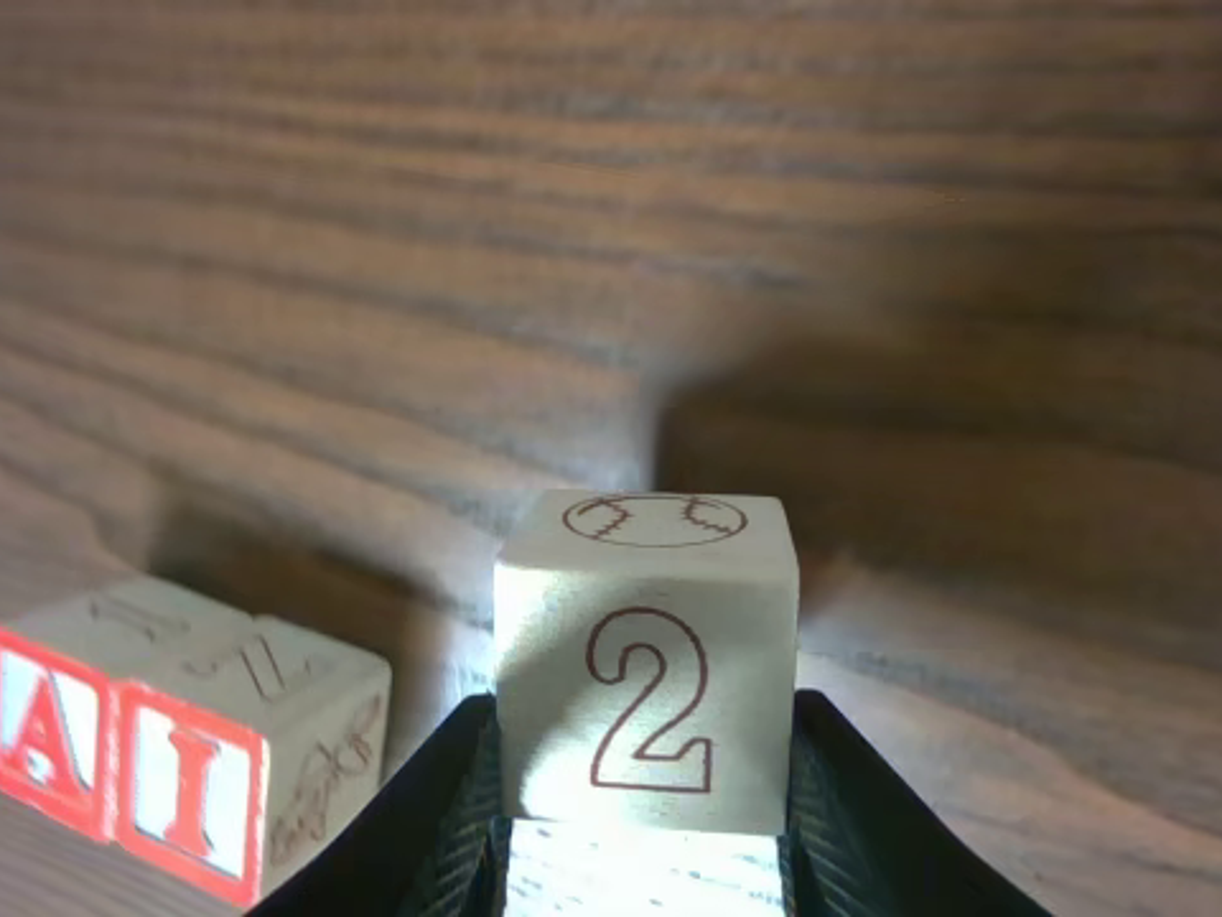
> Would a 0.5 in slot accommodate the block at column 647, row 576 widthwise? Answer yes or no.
No
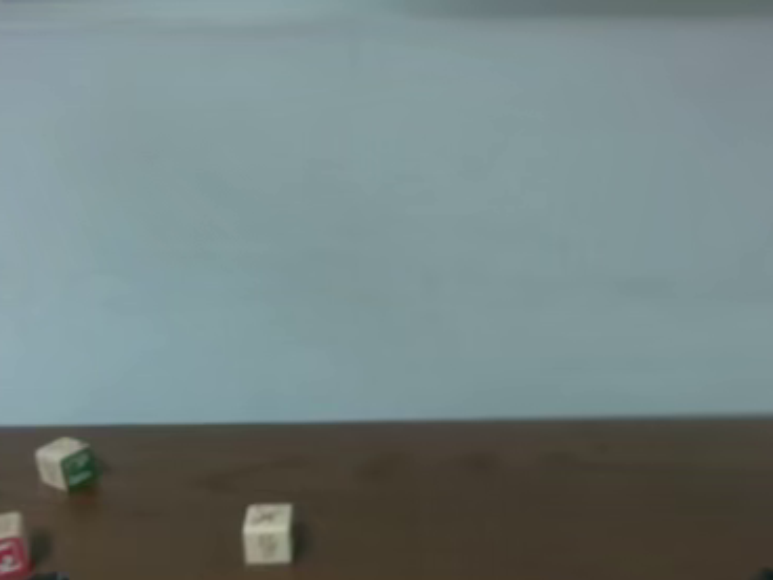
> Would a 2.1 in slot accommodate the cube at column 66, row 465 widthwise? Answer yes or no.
Yes
